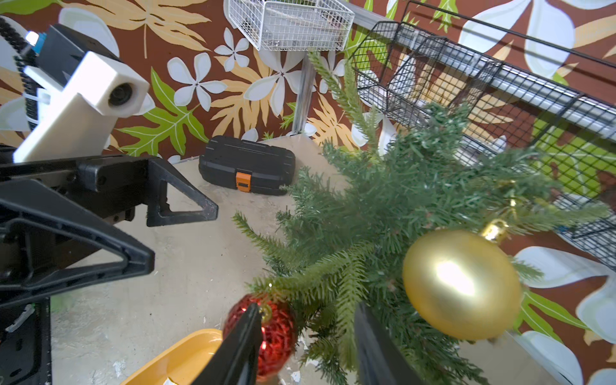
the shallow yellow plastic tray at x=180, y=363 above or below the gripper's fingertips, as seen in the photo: below
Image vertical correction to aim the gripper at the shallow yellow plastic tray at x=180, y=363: down
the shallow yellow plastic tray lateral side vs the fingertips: left
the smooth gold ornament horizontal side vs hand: right
